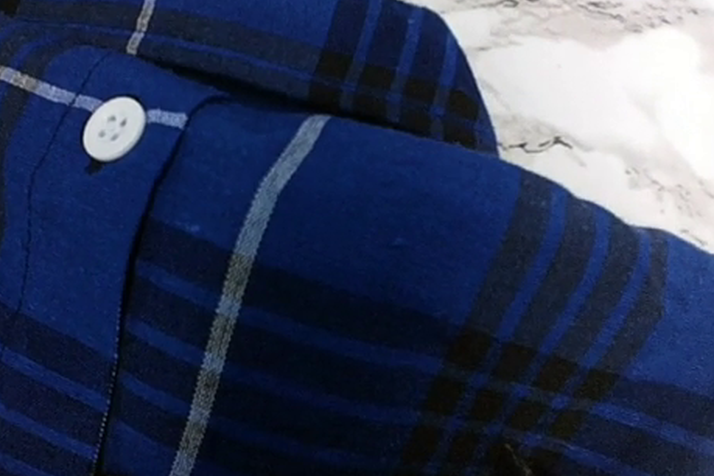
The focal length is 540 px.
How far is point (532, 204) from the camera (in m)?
0.089
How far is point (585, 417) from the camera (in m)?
0.089
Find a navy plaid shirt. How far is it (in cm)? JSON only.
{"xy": [282, 318], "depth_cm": 8.7}
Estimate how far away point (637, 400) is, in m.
0.087
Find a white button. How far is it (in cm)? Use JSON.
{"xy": [114, 131], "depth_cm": 9.2}
